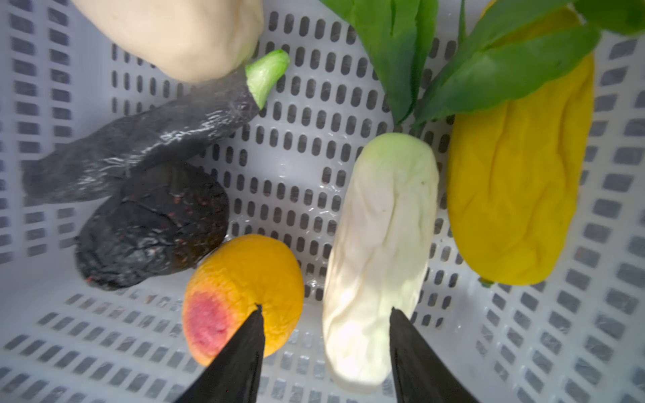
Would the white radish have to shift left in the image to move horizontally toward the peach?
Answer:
yes
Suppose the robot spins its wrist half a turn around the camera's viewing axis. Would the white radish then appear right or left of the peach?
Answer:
left
